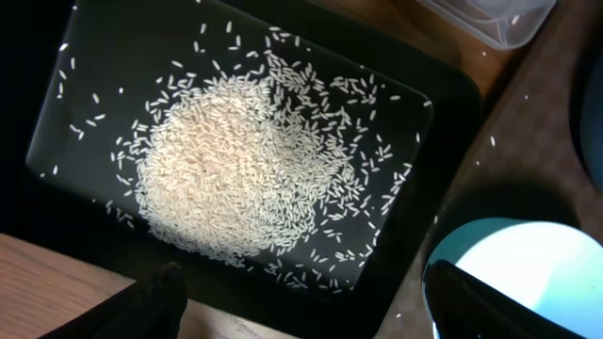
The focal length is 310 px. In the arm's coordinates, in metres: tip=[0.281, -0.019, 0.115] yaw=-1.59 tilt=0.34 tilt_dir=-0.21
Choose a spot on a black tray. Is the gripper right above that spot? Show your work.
Black tray: at (68, 226)
Spot straight below the gripper: (290, 196)
Gap right in the picture ≈ -0.147 m
Gap up in the picture ≈ -0.017 m
Picture right, in the arm's axes = (cos(yaw), sin(yaw)) = (cos(-1.59), sin(-1.59)) = (-0.019, -1.000)
Picture up, in the arm's axes = (-sin(yaw), cos(yaw)) = (1.000, -0.019)
Move = gap right × picture right + gap up × picture up = -0.147 × (-0.019, -1.000) + (-0.017) × (1.000, -0.019) = (-0.014, 0.147) m
Goal = tip + move = (0.281, -0.019) + (-0.014, 0.147) = (0.267, 0.128) m
Distance to move = √((-0.014)² + 0.147²) = 0.148 m
Lined up (within 0.02 m)? 0.148 ≥ 0.02, so no
